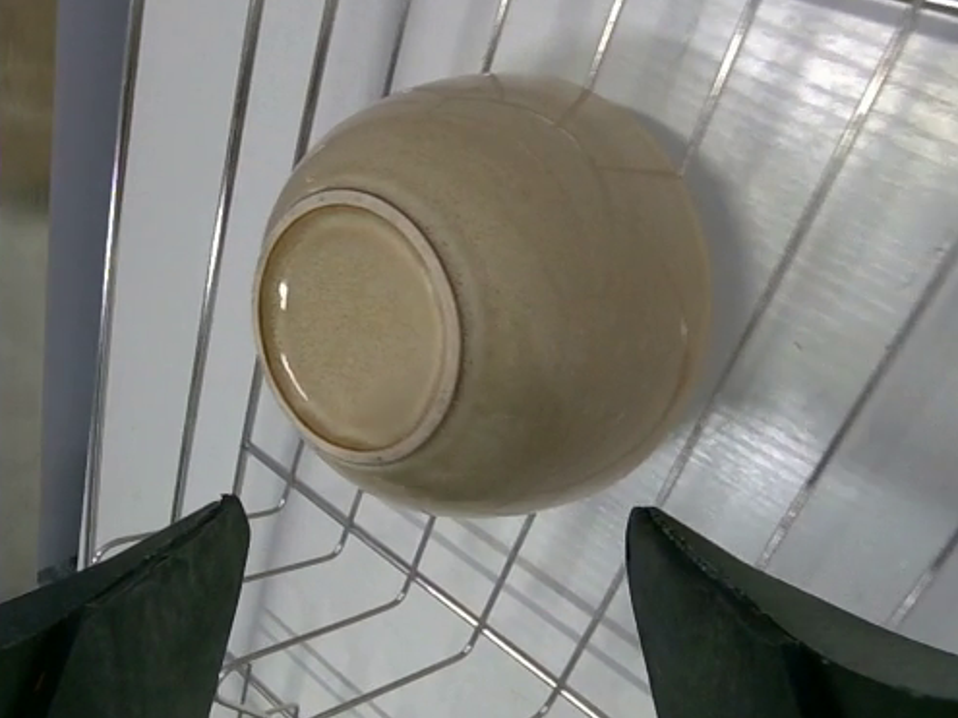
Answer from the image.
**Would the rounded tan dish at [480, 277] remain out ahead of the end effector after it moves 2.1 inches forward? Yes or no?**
no

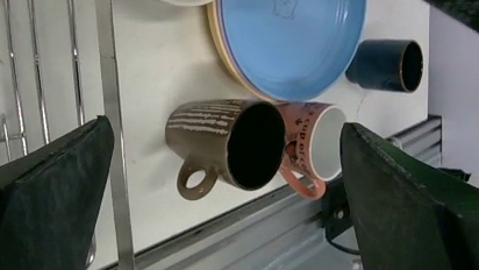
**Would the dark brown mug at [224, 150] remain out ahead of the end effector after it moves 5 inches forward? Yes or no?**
no

